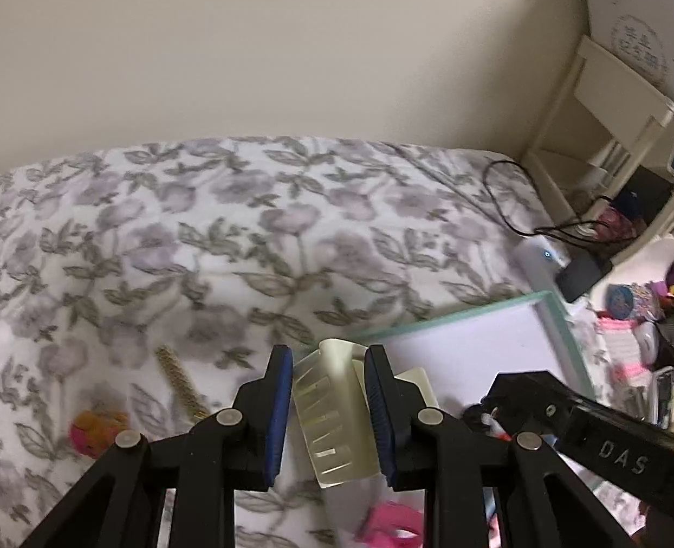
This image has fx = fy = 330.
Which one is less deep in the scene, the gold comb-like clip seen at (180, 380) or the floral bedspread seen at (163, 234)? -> gold comb-like clip
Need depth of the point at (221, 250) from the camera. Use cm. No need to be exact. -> 32
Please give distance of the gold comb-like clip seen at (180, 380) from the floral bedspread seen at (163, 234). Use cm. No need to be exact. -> 16
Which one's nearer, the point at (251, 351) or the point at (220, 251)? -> point at (251, 351)
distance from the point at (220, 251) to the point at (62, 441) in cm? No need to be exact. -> 25
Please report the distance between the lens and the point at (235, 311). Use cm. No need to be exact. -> 29
